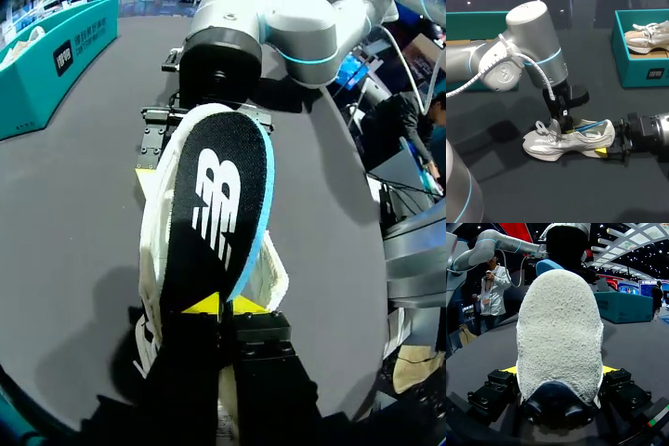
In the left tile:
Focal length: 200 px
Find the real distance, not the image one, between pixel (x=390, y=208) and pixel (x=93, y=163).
Close to 41.0 in.
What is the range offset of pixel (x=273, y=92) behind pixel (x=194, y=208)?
About 8.7 in further away.
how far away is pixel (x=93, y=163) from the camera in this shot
7.7 in or so.
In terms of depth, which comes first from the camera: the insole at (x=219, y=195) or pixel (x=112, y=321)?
Looks like the insole at (x=219, y=195).
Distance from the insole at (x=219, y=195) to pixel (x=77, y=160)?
Estimated: 8.6 in.
